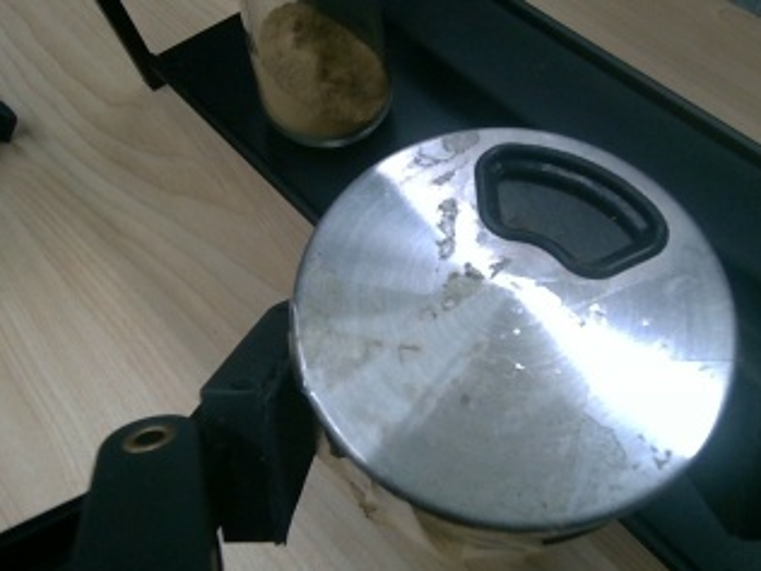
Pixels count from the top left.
1. With only the camera's flash lighting them and equally reflective surfaces, which should I tell someone will look brighter, the silver lid at x=516, y=379 or the spice jar at x=314, y=37?
the silver lid
2. After rotating the image 180 degrees, would the silver lid at x=516, y=379 be shown lower than the spice jar at x=314, y=37?
no
3. Dragging both straight at the camera, does the spice jar at x=314, y=37 reach it after the silver lid at x=516, y=379?
yes
4. Reading the photo as a north-up map, which of the spice jar at x=314, y=37 or the silver lid at x=516, y=379 would you reach first when walking in from its northern edge?
the spice jar
5. Which way in the image should the spice jar at x=314, y=37 be dragged so it ends up nearer the silver lid at x=516, y=379, right or left?
right
6. If this photo were printed on thin paper and held up to a light, would the silver lid at x=516, y=379 look to the left or right of the spice jar at x=314, y=37 when seen from the front?
right
